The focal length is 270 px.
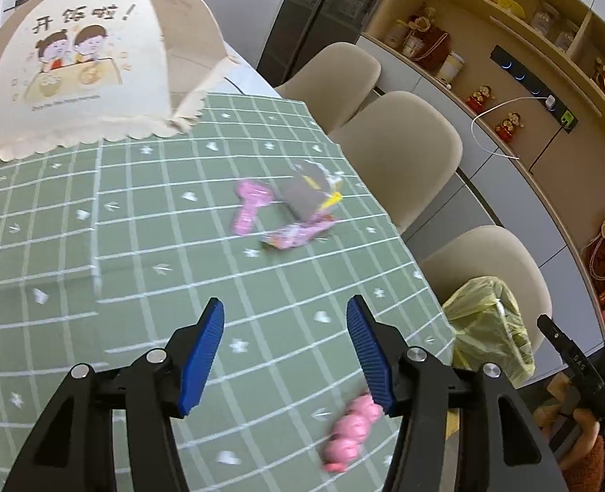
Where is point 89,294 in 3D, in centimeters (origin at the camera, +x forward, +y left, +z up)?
(19.4, 19.7, -4.7)

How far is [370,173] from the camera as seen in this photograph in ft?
3.141

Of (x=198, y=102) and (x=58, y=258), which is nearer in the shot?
(x=58, y=258)

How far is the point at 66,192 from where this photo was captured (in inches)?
8.95

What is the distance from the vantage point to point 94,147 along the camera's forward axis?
27.6 centimetres

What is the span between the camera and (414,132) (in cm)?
81.0

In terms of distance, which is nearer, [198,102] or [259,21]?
[198,102]

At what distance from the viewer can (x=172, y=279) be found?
243 millimetres

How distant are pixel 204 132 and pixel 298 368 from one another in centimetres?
36.0

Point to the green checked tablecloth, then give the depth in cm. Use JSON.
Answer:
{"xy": [66, 230], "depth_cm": 20.9}

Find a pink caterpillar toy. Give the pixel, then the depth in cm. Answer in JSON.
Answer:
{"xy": [351, 431], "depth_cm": 20.8}

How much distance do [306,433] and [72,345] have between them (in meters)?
0.229

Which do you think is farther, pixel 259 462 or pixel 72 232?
pixel 72 232

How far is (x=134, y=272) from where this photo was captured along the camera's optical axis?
228 mm

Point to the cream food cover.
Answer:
[79,66]

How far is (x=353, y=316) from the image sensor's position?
113 millimetres

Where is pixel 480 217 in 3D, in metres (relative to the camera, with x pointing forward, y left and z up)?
(0.829, -0.651, 0.098)

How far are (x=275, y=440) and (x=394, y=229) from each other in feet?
1.180

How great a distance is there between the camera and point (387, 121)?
0.855 m

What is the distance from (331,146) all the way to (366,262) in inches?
10.46
